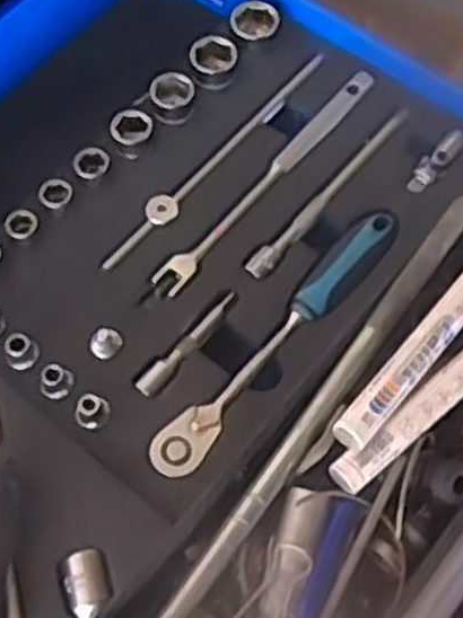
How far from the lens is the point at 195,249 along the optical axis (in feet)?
1.614

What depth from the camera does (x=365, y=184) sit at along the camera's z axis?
514 mm

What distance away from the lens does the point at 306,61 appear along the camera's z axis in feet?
1.818

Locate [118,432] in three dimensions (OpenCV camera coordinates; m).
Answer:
(-0.056, 0.061, 0.444)

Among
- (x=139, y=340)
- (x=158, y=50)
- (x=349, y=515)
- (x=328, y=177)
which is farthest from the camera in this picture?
(x=158, y=50)

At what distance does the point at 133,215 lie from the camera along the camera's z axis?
1.646 ft

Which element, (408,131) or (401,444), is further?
(408,131)

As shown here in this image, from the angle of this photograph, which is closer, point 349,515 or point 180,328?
point 349,515

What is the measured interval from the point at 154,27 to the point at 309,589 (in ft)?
1.356

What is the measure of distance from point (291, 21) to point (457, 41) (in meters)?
1.214

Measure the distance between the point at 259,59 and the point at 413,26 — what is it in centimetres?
122.9

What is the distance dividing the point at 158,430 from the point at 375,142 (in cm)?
21.3

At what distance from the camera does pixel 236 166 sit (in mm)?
521

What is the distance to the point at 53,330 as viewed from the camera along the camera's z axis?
0.469 meters

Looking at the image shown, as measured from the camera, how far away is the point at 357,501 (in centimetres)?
38.0

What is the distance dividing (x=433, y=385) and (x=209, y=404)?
117 mm

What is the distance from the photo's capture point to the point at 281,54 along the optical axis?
1.796ft

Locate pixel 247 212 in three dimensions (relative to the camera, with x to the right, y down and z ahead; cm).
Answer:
(0.9, -5.4, 50.7)

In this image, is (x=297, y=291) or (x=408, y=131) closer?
(x=297, y=291)

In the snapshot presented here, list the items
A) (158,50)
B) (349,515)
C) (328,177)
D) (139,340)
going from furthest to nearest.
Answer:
1. (158,50)
2. (328,177)
3. (139,340)
4. (349,515)

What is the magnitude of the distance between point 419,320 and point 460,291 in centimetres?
2.2

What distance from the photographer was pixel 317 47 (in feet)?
1.838

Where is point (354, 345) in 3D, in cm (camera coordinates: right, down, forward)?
(5.5, 1.6, 40.5)
